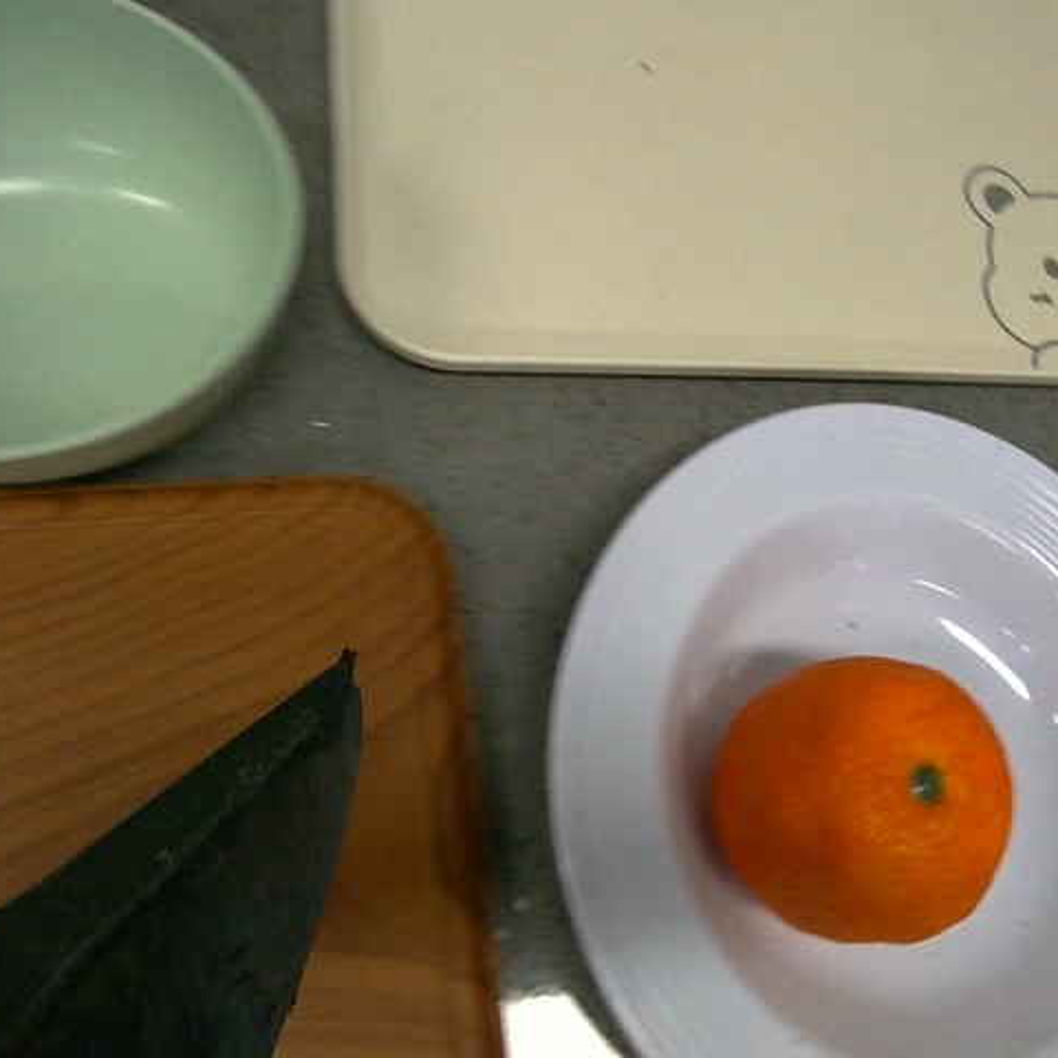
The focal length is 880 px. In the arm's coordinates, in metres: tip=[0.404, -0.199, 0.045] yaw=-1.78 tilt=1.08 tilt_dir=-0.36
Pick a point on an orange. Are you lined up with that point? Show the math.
Orange: pixel (858, 783)
Spot straight below the gripper: (510, 900)
Error right in the picture ~ 0.066 m
Error up in the picture ~ 0.019 m
Picture right, in the arm's axes = (cos(yaw), sin(yaw)) = (cos(-1.78), sin(-1.78)) = (-0.208, -0.978)
Picture up, in the arm's axes = (-sin(yaw), cos(yaw)) = (0.978, -0.208)
Move = error right * picture right + error up * picture up = 0.066 * (-0.208, -0.978) + 0.019 * (0.978, -0.208) = (0.005, -0.069) m
Target = tip + move = (0.404, -0.199) + (0.005, -0.069) = (0.409, -0.268) m
Length of the move = sqrt(0.005**2 + (-0.069)**2) = 0.069 m
Lined up (within 0.02 m)? 0.069 >= 0.02, so no
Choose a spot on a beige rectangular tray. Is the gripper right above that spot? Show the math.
Beige rectangular tray: pixel (629, 186)
Spot straight below the gripper: (510, 900)
Error right in the picture ~ 0.018 m
Error up in the picture ~ 0.247 m
Picture right, in the arm's axes = (cos(yaw), sin(yaw)) = (cos(-1.78), sin(-1.78)) = (-0.208, -0.978)
Picture up, in the arm's axes = (-sin(yaw), cos(yaw)) = (0.978, -0.208)
Move = error right * picture right + error up * picture up = 0.018 * (-0.208, -0.978) + 0.247 * (0.978, -0.208) = (0.238, -0.069) m
Target = tip + move = (0.404, -0.199) + (0.238, -0.069) = (0.642, -0.268) m
Length of the move = sqrt(0.238**2 + (-0.069)**2) = 0.248 m
Lined up (within 0.02 m)? 0.248 >= 0.02, so no
